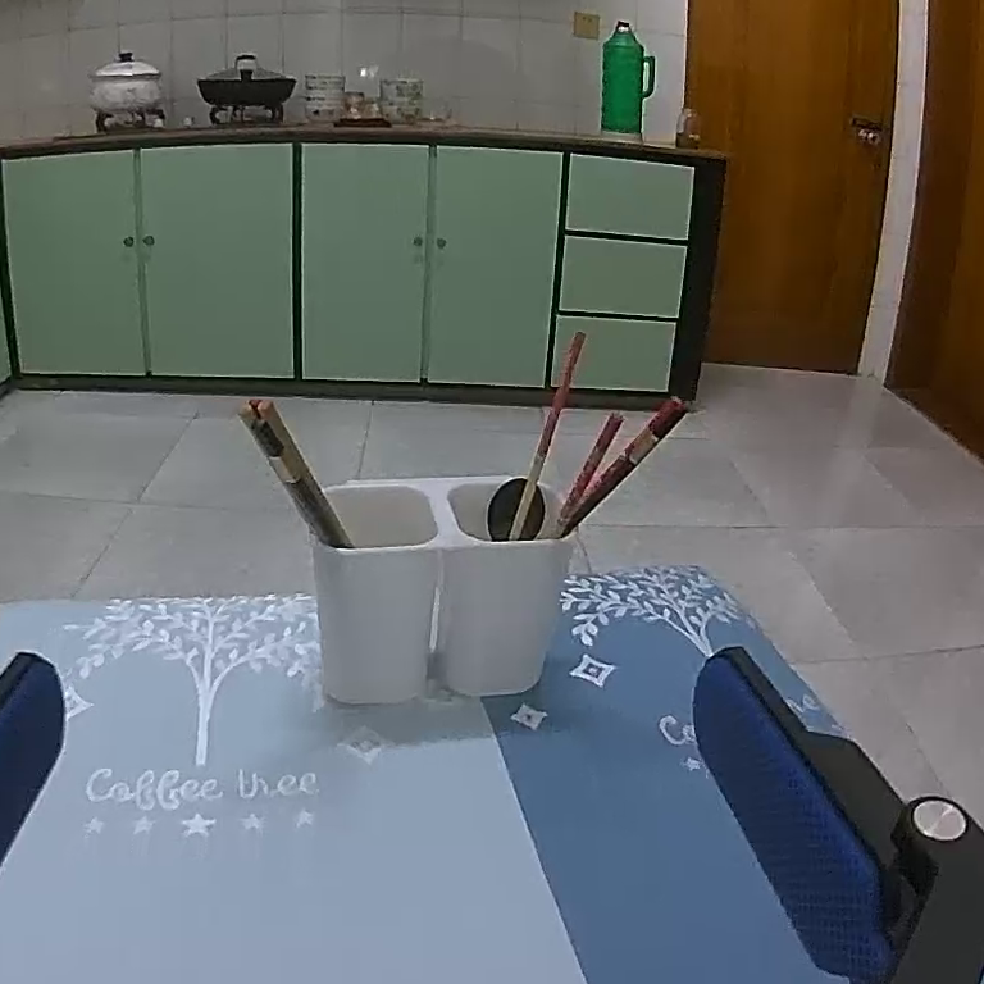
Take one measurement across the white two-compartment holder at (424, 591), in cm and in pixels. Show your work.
Physical span ≈ 14.0 cm
Edges: (317, 594), (561, 584)
Apparent span = √((561 - 317)² + (594 - 584)²) = 244 px
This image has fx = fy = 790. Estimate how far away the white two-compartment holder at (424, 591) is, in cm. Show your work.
Depth = focal length × physical span / apparent span = 790 × 14.0 / 244 = 45.3 cm
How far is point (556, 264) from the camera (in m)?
2.128
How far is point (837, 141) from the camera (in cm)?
240.0
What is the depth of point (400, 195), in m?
2.080
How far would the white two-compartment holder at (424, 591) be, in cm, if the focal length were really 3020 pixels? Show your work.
Depth = focal length × physical span / apparent span = 3020 × 14.0 / 244 = 173.3 cm
